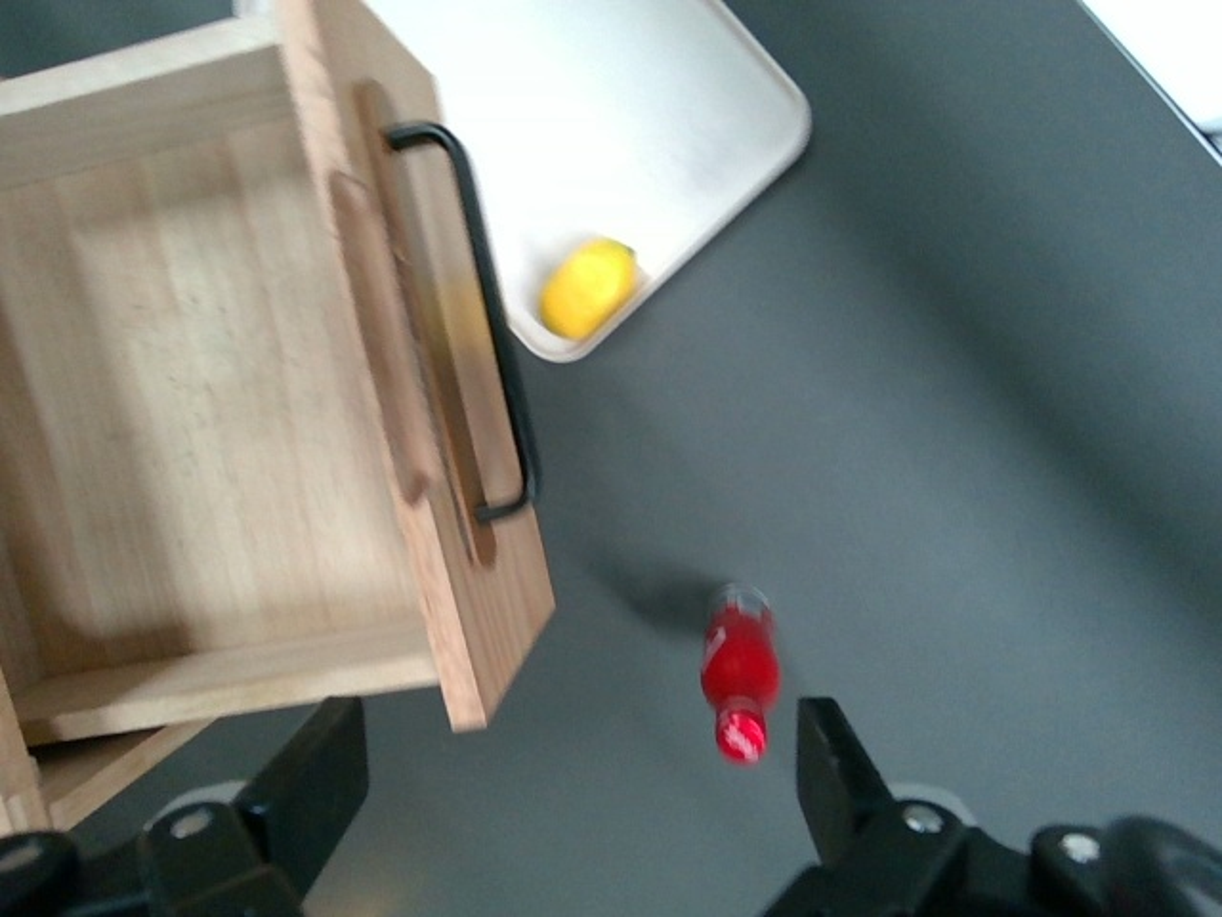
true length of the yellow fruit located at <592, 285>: 0.079 m
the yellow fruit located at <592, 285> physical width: 0.051 m
